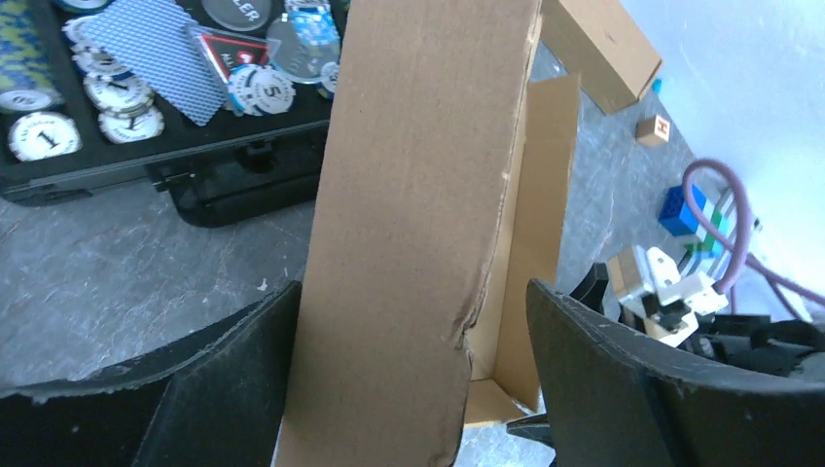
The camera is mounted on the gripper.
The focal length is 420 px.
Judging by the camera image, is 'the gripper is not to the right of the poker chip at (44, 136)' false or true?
false
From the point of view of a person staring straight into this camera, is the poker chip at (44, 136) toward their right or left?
right
